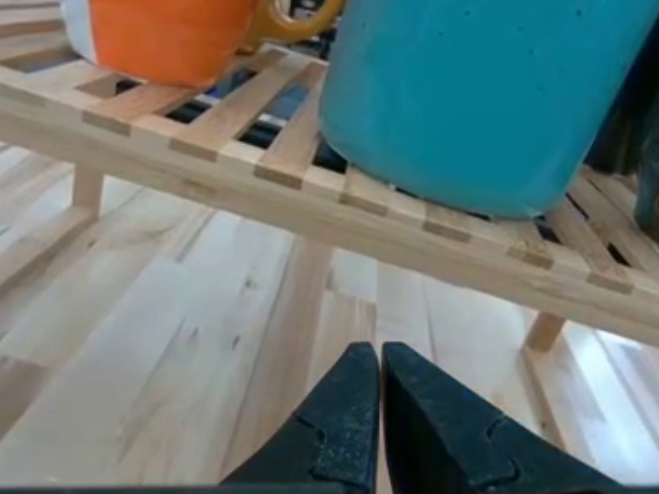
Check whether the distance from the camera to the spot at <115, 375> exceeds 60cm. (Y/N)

N.

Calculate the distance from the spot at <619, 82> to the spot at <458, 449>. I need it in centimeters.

roughly 17.0cm

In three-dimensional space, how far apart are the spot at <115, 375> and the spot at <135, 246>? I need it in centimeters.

16.2cm

